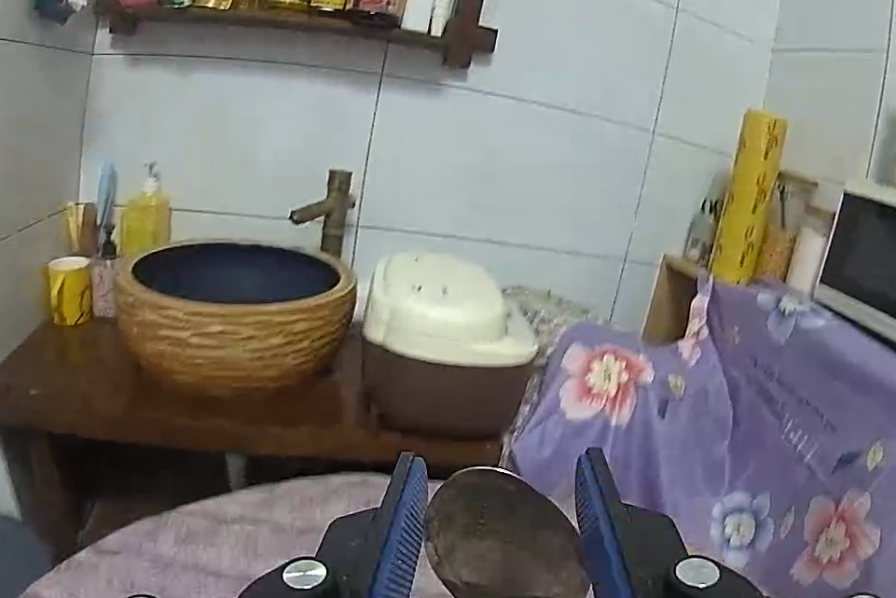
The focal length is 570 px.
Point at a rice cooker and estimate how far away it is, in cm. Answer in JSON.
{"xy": [446, 348], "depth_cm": 68.8}
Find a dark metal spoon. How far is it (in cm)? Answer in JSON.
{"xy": [503, 550], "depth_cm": 11.0}
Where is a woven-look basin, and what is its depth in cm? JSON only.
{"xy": [208, 314], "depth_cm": 64.4}
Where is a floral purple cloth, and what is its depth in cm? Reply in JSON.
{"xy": [804, 458], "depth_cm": 82.4}
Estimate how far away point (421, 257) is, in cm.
89.7
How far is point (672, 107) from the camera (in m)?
1.19
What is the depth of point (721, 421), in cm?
92.8
